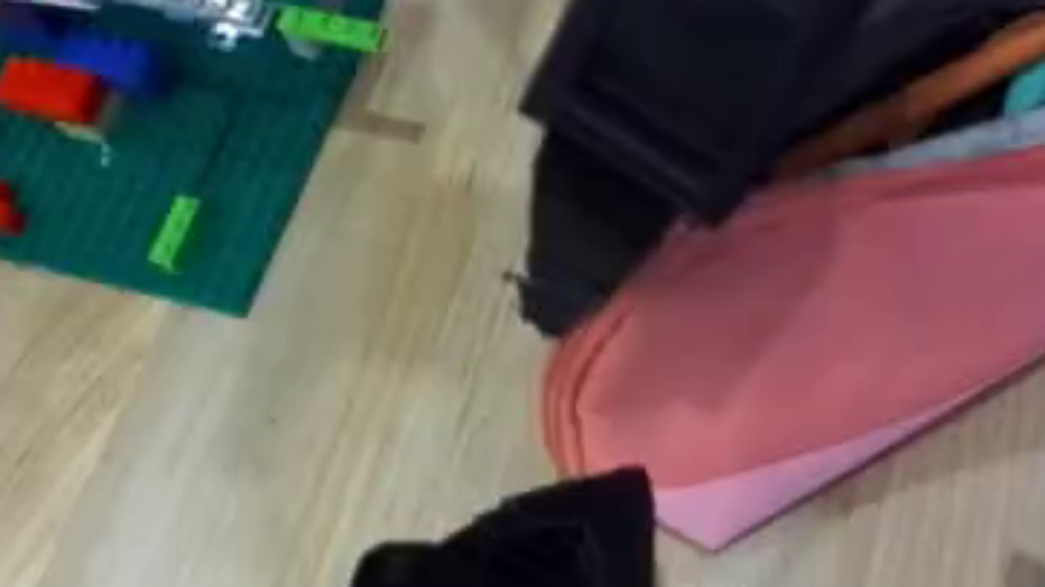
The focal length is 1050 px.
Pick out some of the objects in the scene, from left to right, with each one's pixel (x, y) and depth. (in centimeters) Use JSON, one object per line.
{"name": "blue lego brick", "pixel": [134, 67], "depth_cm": 35.0}
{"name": "lime green lego brick", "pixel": [166, 247], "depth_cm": 33.7}
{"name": "lime green lego brick", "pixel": [299, 21], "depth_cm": 30.7}

